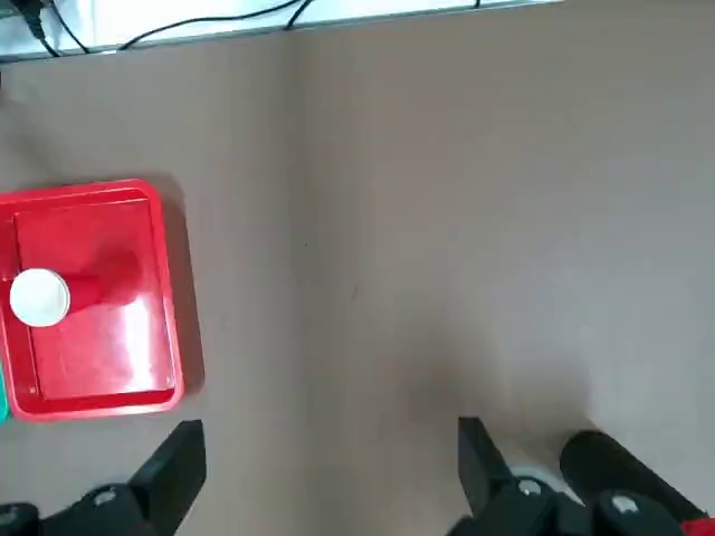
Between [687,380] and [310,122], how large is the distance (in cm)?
65.1

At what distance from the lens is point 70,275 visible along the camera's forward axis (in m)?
0.571

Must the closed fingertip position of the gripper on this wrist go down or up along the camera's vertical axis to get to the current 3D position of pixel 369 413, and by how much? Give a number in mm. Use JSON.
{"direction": "down", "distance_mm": 156}

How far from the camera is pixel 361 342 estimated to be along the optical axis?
62.6cm

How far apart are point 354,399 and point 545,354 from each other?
28.3 centimetres

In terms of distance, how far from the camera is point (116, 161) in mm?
620

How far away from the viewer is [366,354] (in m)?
0.627

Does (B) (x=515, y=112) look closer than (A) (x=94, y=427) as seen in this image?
Yes

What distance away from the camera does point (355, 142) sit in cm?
60.8

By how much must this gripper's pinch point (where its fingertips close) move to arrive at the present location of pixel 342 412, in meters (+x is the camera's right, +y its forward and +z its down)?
(-0.016, 0.478, 0.155)

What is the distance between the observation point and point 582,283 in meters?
0.609

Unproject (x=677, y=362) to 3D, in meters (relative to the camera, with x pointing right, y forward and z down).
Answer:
(0.454, 0.612, 0.132)

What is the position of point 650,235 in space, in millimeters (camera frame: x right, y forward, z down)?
(409, 601, -49)

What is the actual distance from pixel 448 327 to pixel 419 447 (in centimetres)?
18.3

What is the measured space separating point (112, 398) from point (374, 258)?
440 millimetres

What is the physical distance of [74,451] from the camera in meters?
0.652

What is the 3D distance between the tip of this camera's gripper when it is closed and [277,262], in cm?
48.4

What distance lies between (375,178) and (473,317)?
9.53 inches

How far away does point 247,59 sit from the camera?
0.605 metres

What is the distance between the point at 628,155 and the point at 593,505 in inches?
24.72

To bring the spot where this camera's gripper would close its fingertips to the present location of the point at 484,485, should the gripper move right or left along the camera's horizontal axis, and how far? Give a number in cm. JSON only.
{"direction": "right", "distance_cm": 4.0}

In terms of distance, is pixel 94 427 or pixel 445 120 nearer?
pixel 445 120

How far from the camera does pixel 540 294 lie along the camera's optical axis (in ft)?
2.009

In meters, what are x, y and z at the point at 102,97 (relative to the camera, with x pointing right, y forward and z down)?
(-0.368, 0.615, -0.247)
